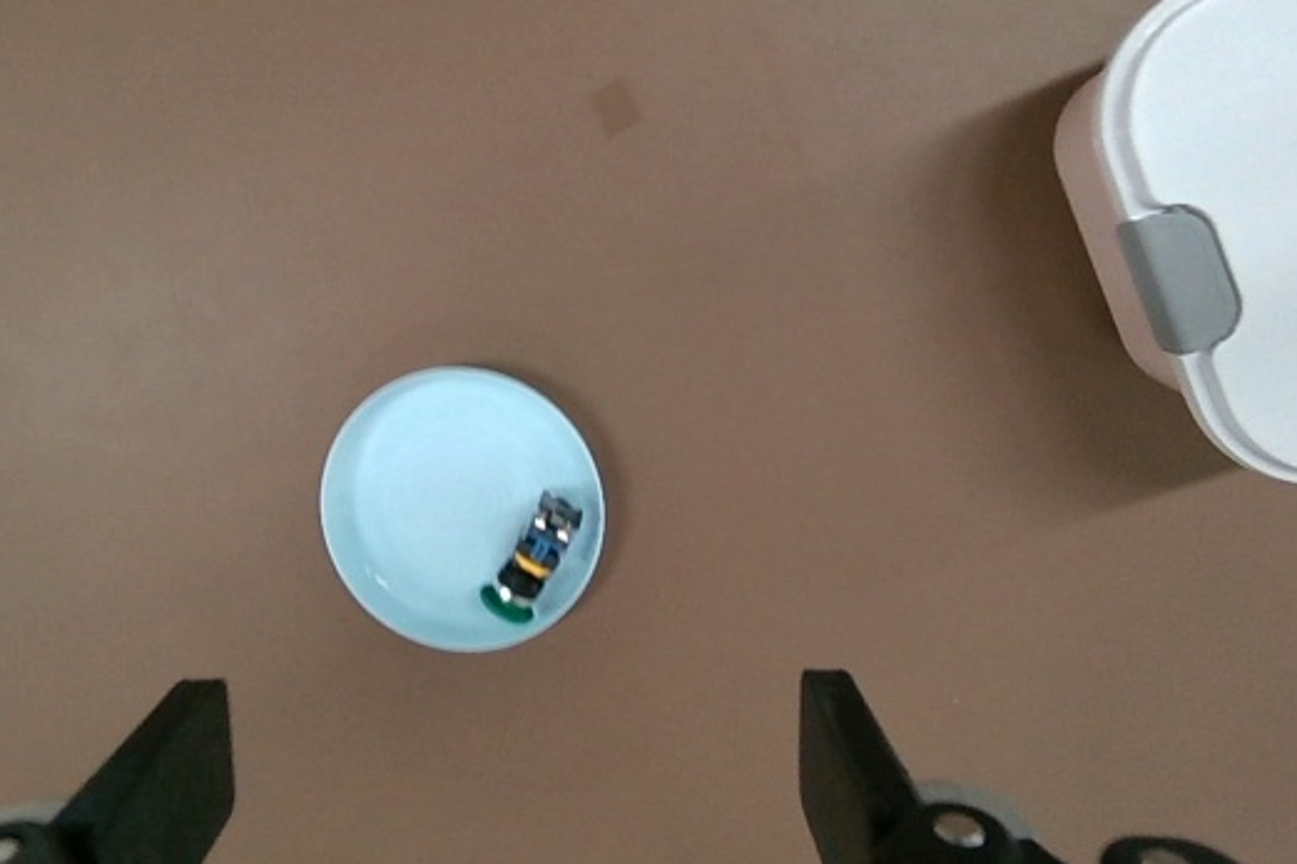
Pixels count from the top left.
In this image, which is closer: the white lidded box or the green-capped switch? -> The white lidded box.
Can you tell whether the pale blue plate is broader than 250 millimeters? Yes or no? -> No.
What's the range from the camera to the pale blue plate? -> 636 millimeters.
